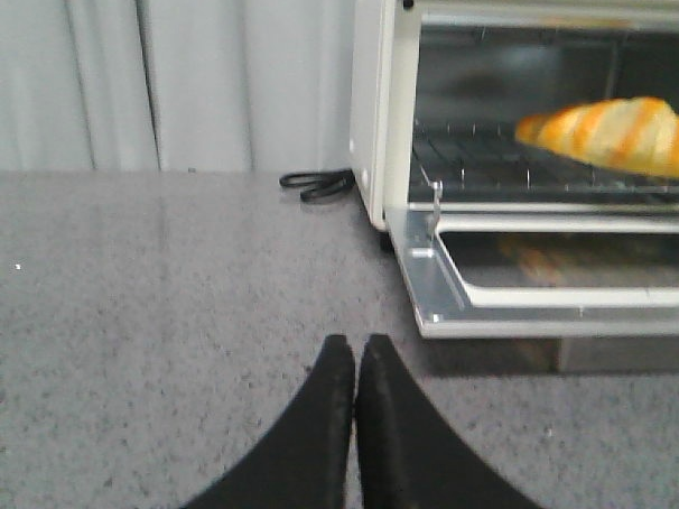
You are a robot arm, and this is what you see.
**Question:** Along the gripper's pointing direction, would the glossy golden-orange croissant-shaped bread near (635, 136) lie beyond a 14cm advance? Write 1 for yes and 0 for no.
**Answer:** 1

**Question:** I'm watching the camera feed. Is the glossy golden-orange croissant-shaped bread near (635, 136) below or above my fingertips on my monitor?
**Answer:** above

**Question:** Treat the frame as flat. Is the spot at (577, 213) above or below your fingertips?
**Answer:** above

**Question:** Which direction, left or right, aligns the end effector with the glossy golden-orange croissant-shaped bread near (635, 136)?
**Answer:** right

